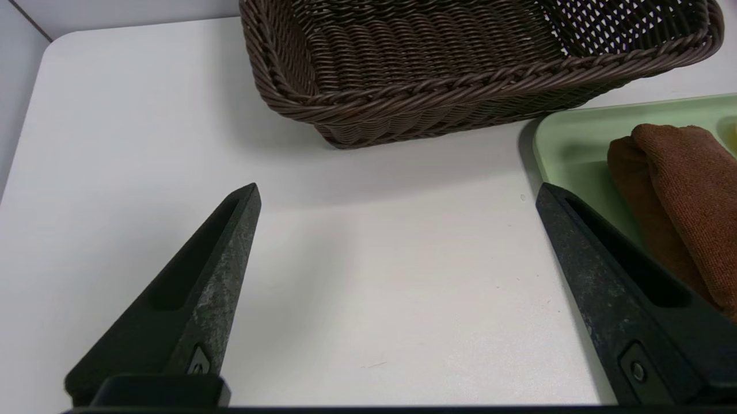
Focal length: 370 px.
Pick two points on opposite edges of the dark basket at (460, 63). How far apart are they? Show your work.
Real span ~ 25.8 cm
Edges: (253, 74), (656, 74)
Span in the image = 656 - 253 = 403 px
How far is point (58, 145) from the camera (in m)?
0.315
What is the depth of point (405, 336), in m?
0.253
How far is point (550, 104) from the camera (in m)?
0.286
